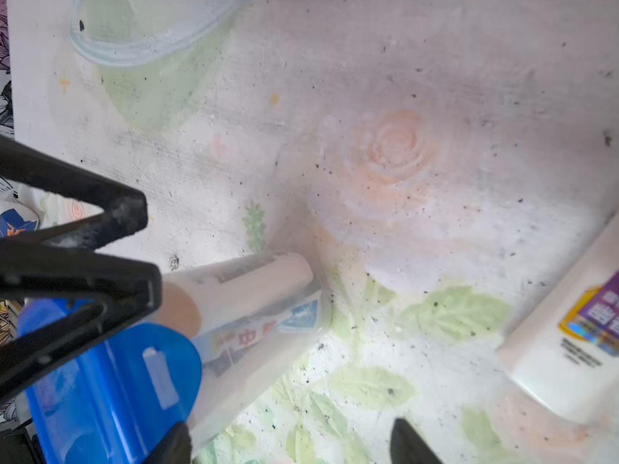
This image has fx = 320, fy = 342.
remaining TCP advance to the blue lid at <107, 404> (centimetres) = 0.7
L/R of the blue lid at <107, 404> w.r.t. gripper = left
